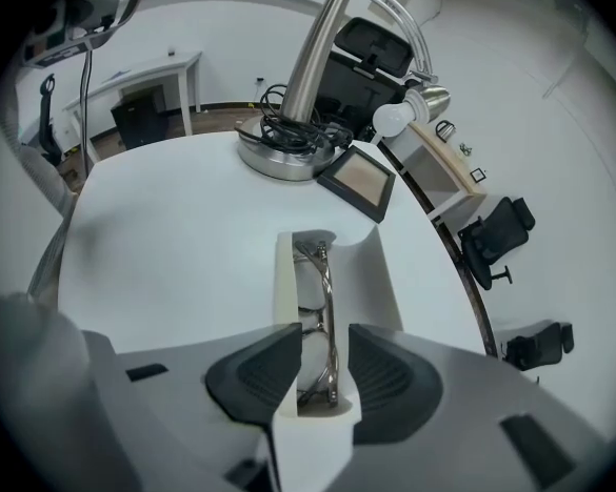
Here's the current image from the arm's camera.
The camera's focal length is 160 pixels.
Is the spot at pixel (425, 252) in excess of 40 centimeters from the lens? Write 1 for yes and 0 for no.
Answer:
0
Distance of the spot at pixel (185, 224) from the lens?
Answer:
Approx. 15.4 centimeters
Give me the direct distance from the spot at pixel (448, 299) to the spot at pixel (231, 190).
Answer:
Approx. 38.1 centimeters
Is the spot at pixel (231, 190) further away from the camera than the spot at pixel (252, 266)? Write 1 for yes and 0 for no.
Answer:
1
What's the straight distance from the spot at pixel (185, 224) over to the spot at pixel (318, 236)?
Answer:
Approx. 15.3 centimeters
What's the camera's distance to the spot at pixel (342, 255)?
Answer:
Approx. 19.0 centimeters
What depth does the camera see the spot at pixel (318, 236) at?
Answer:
Approx. 18.9 centimeters
